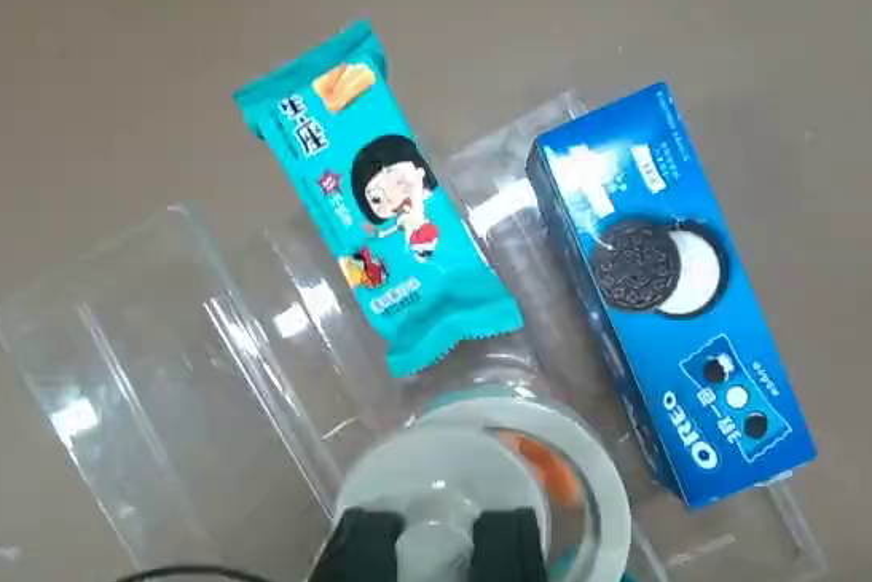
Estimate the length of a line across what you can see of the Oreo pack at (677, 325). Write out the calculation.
Physical span ≈ 17.3 cm
Endpoints: (589, 113), (745, 487)
Span in the image = √((745 - 589)² + (487 - 113)²) = 405 px
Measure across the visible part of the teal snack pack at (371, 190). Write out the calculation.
Physical span ≈ 11.8 cm
Endpoints: (299, 58), (455, 343)
Span in the image = √((455 - 299)² + (343 - 58)²) = 325 px
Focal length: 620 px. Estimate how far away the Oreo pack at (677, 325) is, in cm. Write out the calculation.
Distance = focal length × physical span / span in the image = 620 × 17.3 / 405 = 26.5 cm
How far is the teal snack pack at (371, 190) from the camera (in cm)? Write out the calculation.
Distance = focal length × physical span / span in the image = 620 × 11.8 / 325 = 22.5 cm
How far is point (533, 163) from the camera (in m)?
0.286
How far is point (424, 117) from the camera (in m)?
0.340
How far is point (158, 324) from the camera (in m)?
0.346
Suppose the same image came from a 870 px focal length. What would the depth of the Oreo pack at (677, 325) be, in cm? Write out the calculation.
Distance = focal length × physical span / span in the image = 870 × 17.3 / 405 = 37.2 cm
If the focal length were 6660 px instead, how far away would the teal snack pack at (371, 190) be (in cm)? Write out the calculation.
Distance = focal length × physical span / span in the image = 6660 × 11.8 / 325 = 241.8 cm
